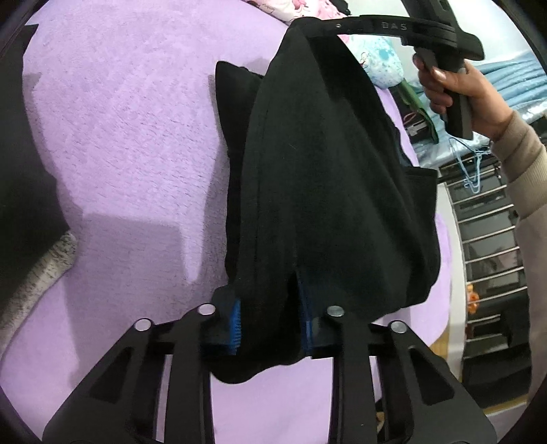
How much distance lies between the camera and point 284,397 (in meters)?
0.140

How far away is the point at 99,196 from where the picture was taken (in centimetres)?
10.4

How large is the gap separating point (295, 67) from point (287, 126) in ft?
0.243

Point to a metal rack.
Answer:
(485, 232)

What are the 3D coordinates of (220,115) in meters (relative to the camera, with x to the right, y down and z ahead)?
(-0.046, -0.101, 0.176)

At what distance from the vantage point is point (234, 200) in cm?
16.3

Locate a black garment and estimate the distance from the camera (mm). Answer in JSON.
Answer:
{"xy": [325, 178], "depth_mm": 141}

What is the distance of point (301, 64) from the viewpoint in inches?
5.90

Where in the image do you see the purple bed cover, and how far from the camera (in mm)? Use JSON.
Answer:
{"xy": [119, 136], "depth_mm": 120}

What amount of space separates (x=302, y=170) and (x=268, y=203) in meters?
0.039

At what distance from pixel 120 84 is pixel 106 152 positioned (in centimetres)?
7.9

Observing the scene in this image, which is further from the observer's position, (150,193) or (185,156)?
(185,156)

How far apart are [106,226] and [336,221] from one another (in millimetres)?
157

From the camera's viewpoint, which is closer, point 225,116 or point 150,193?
point 150,193

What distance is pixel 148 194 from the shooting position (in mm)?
128

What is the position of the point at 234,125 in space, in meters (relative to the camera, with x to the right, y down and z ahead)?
(-0.030, -0.085, 0.166)

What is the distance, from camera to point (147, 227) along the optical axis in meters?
0.123

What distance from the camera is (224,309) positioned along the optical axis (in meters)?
0.080

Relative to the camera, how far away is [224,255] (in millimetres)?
153

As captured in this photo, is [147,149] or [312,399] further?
[312,399]
